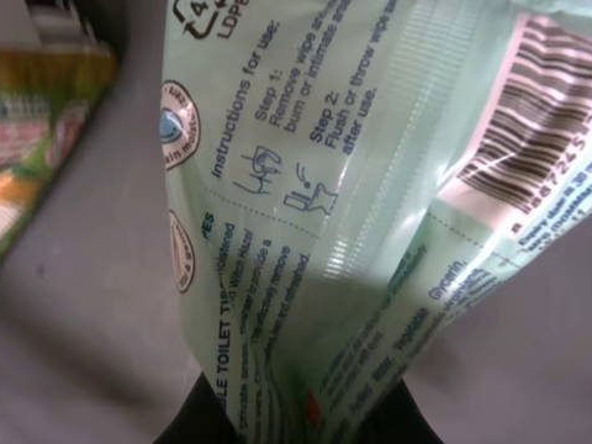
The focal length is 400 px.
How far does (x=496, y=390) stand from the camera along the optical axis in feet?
0.352

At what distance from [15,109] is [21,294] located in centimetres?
6.9

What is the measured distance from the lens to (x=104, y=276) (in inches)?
4.16

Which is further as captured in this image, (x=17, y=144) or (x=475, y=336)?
(x=475, y=336)

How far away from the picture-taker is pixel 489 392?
10.8 cm

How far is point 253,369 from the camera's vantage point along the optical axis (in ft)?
0.224

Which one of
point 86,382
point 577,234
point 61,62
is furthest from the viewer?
point 86,382

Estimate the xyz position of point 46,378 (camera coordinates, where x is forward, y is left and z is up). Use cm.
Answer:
(11.8, 7.5, -4.7)

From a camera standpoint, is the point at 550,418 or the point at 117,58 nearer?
the point at 117,58

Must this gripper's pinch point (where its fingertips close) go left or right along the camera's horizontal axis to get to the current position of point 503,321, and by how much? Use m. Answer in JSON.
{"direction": "right", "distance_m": 0.055}

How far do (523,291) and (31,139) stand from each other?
0.111 m

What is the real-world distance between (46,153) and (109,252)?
34 millimetres

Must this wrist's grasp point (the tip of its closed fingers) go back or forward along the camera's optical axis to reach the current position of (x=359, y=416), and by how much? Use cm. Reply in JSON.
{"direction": "back", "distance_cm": 3.4}

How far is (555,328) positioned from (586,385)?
1.9 centimetres

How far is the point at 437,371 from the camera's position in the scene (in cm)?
10.7

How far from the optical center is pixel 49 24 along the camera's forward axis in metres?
0.065

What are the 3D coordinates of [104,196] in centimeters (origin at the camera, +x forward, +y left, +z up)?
(9.8, 4.8, 0.6)

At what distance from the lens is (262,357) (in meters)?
0.071

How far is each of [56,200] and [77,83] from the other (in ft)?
0.127

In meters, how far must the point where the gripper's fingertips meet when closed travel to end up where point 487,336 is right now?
0.052

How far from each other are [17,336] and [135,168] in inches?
2.54

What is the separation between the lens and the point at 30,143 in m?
0.069

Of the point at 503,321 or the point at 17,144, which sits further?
the point at 503,321

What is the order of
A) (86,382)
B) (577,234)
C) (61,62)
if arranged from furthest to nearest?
(86,382)
(577,234)
(61,62)

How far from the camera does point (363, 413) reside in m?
0.061

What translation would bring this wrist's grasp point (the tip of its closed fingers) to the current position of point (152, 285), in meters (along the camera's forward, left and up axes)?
(0.011, 0.036, 0.017)

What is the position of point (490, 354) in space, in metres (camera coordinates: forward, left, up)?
(0.104, -0.051, -0.035)
